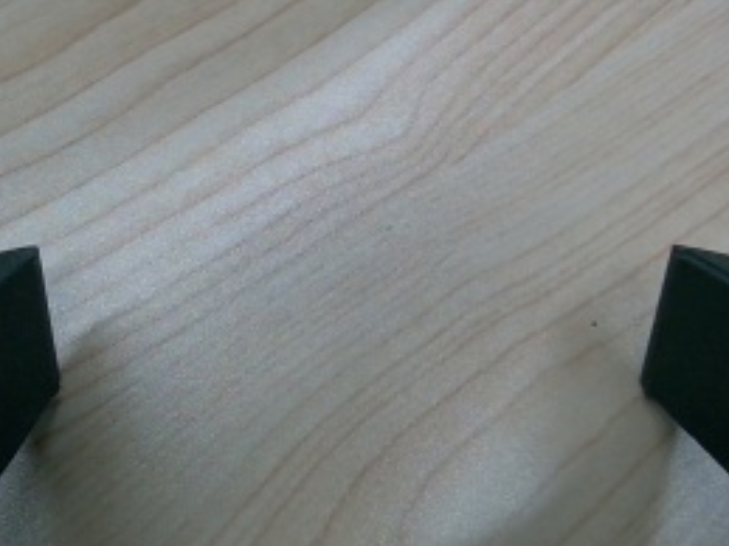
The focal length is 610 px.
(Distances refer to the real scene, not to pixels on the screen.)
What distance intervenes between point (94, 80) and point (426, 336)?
0.075 meters

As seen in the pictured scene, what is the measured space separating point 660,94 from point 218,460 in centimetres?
10.1

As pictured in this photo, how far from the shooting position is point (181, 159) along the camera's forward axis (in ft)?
0.335

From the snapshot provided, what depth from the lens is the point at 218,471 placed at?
3.27 inches

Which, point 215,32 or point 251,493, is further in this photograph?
point 215,32

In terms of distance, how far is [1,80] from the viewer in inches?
4.14

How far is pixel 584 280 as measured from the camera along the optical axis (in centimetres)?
10.1

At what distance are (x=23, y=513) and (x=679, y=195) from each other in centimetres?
11.4

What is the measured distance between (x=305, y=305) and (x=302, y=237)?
1.2 centimetres

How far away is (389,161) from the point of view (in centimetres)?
10.6

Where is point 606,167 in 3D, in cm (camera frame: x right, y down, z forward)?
(4.1, -1.8, 11.1)

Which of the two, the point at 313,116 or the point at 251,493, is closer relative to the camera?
the point at 251,493

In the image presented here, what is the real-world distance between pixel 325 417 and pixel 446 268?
31mm

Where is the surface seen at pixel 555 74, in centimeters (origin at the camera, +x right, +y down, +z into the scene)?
(3.5, -3.7, 11.8)

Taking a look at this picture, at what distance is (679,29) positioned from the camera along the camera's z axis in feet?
0.412

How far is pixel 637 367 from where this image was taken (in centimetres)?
9.6

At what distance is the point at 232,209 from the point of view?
3.92 inches

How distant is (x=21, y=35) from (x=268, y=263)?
0.068 metres

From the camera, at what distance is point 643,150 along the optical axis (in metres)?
0.113

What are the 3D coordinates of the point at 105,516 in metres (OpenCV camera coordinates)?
(-0.035, 0.033, 0.079)
